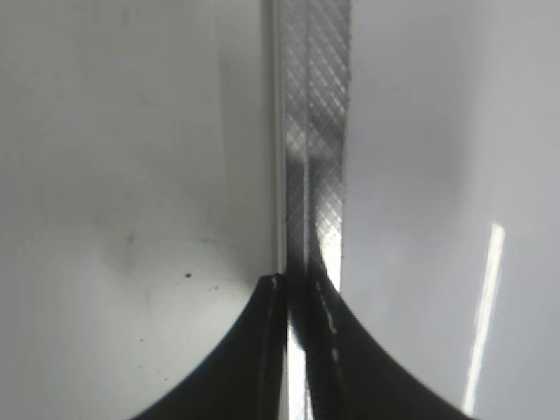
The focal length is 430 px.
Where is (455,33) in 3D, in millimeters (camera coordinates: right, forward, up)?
(49, 122, 45)

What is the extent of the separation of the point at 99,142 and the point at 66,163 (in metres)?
0.010

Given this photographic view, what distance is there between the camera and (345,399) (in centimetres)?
6.6

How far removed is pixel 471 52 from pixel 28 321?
0.150 metres

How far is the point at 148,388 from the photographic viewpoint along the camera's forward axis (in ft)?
0.464

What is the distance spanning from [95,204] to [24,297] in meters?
0.035

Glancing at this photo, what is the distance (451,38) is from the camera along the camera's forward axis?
0.401ft

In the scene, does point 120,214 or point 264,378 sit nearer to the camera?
point 264,378

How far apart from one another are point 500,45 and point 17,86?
13.1cm

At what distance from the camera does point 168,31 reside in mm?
113

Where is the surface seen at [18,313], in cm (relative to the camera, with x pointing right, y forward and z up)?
(-7.6, 12.7, -3.4)

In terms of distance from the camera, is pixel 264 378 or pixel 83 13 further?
pixel 83 13

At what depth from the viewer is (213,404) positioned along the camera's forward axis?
0.211 feet

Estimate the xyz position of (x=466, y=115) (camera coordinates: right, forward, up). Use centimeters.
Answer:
(5.7, 13.3, 2.5)

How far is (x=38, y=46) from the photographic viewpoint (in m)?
0.109

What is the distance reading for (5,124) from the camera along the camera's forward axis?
11.2 cm

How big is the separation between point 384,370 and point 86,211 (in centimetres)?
9.0

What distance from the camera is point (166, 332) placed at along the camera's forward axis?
13.7 cm

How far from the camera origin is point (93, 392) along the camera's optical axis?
0.454ft
